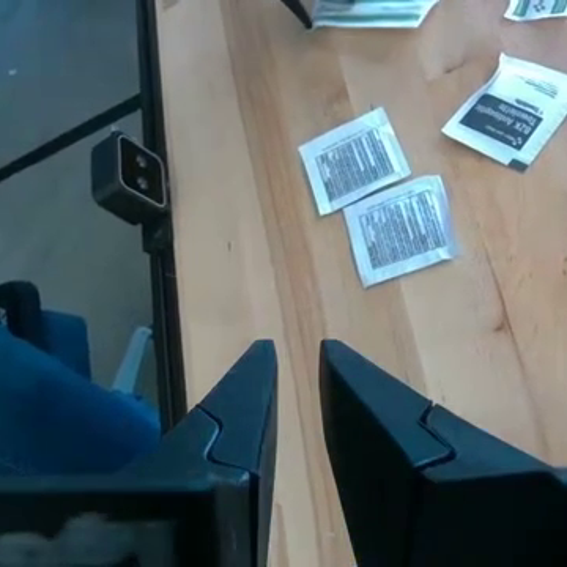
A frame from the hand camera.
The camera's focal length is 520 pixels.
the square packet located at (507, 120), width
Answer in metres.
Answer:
0.045 metres
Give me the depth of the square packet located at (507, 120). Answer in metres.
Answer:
0.270 metres
